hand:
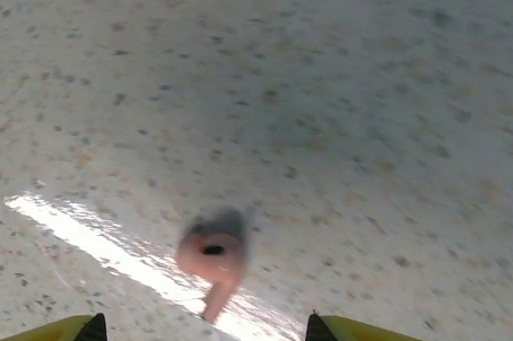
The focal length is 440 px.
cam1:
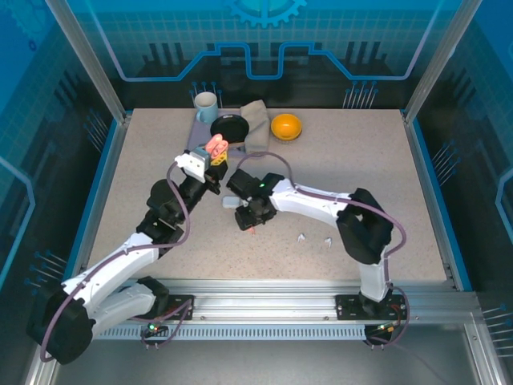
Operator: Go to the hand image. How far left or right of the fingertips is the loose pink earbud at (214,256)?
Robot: right: 3 millimeters
